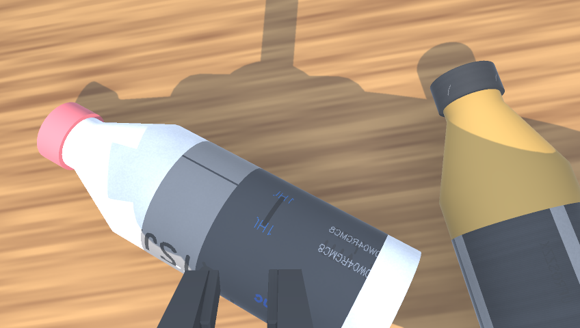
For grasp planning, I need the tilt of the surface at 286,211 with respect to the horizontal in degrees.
about 29 deg
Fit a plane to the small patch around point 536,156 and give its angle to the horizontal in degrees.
about 28 deg
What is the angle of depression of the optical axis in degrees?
about 73 deg
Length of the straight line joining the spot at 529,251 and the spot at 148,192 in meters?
about 0.148 m
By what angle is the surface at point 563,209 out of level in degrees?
about 19 deg
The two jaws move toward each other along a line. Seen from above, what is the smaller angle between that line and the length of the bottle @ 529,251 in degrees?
about 77 deg
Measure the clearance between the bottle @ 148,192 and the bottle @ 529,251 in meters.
about 0.015 m
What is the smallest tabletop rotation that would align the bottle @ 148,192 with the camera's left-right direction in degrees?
about 29 deg
